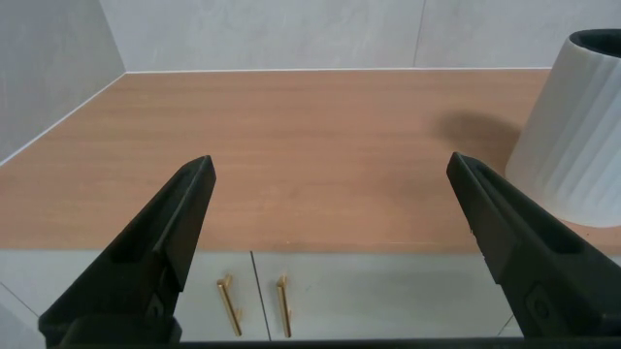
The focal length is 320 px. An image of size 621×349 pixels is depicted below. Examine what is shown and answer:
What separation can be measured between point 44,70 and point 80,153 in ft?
0.727

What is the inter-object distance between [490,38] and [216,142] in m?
0.726

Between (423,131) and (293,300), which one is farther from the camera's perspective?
(423,131)

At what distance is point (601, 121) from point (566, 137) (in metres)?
0.035

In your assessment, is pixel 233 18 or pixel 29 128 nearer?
pixel 29 128

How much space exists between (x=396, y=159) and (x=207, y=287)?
13.66 inches

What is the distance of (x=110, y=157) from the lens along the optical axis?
526mm

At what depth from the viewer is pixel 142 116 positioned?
2.110ft

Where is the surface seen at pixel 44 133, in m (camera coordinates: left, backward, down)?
(0.505, -0.593, -0.087)

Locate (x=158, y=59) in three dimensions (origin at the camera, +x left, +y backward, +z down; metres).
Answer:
(0.399, -0.830, -0.317)

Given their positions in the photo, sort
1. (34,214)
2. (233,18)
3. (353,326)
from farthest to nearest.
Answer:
(233,18) → (353,326) → (34,214)

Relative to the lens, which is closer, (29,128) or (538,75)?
(29,128)

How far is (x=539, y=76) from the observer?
2.604 feet

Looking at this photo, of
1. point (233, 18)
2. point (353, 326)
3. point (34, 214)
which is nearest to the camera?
point (34, 214)

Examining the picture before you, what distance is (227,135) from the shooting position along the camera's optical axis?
57.8 centimetres

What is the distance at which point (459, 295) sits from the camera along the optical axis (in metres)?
0.460

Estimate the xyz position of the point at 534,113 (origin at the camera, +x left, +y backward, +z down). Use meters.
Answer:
(-0.294, -0.405, -0.085)

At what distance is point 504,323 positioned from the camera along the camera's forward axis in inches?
20.65

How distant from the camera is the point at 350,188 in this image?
0.453 m

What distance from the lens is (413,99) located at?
69.5cm

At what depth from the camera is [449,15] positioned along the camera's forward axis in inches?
29.79

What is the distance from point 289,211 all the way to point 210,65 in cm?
59.7

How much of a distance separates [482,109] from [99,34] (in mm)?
900
